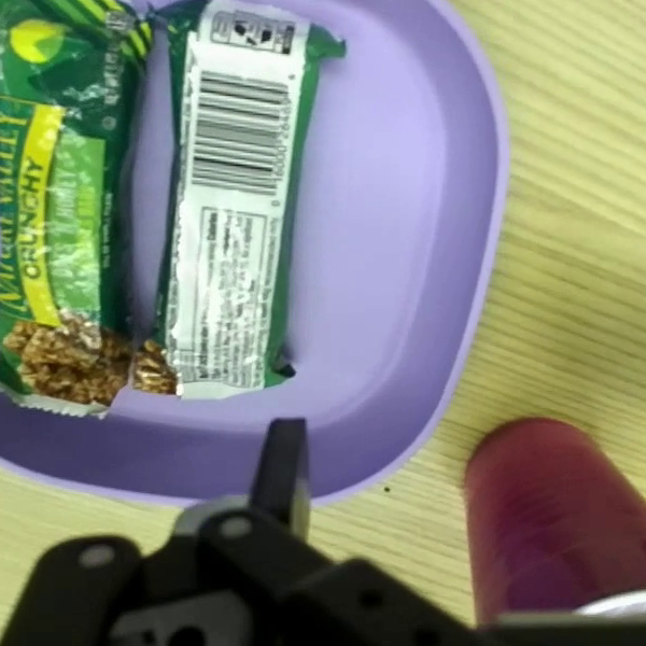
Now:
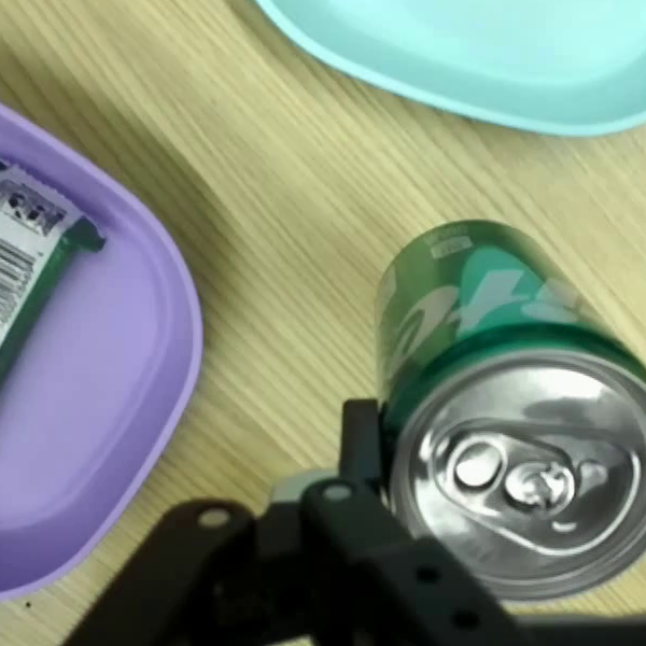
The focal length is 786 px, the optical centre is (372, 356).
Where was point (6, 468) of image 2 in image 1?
[325, 352]
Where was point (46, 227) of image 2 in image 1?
[286, 43]
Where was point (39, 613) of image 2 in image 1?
[400, 494]
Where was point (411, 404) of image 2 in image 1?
moved
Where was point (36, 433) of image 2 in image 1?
[337, 304]
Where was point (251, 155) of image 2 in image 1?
out of view
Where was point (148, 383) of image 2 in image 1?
[437, 201]
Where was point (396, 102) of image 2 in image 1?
out of view
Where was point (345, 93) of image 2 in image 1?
out of view
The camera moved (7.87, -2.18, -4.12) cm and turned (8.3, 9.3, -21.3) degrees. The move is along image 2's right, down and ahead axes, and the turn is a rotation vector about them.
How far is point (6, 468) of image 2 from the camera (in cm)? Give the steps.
In image 1: (325, 352)
Lens distortion: small
Without the rotation = (325, 352) rotated by (-8.3, -9.3, 21.3) degrees = (180, 424)
Shift in x = 180 − 6 = 174 px
Pixels from centre = 180 − 372 = -192 px
Depth = (focal length × move right − pixels from centre × move ahead) / shift = (786 × 7.87 − (-192) × (-4.12)) / 174 = (6185.82 − 791.04) / 174 = 5394.78 / 174 = 31.0 cm
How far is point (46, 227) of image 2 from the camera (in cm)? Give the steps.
In image 1: (286, 43)
Lens distortion: small
Without the rotation = (286, 43) rotated by (-8.3, -9.3, 21.3) degrees = (261, 129)
Shift in x = 261 − 46 = 215 px
Pixels from centre = 261 − 372 = -111 px
Depth = (focal length × move right − pixels from centre × move ahead) / shift = (786 × 7.87 − (-111) × (-4.12)) / 215 = (6185.82 − 457.32) / 215 = 5728.5 / 215 = 26.6 cm
